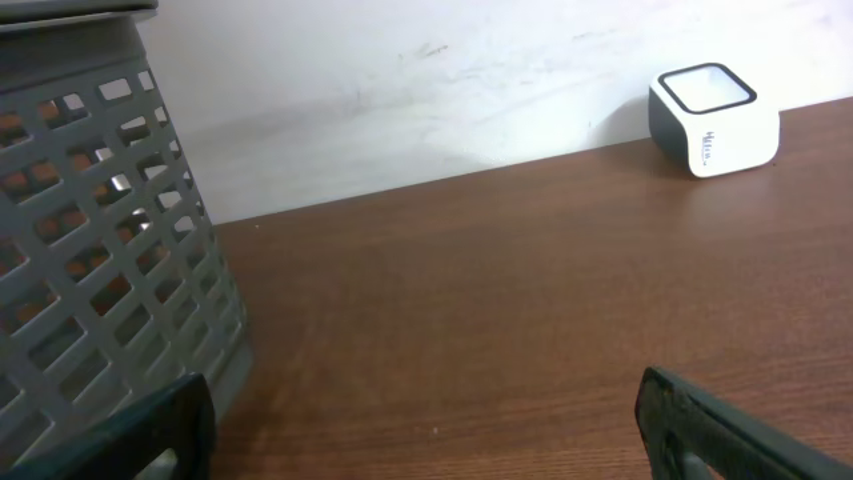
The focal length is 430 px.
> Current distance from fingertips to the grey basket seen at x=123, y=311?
9.1 inches
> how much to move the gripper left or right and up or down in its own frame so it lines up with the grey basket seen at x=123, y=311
left 6.9 inches, down 2.8 inches
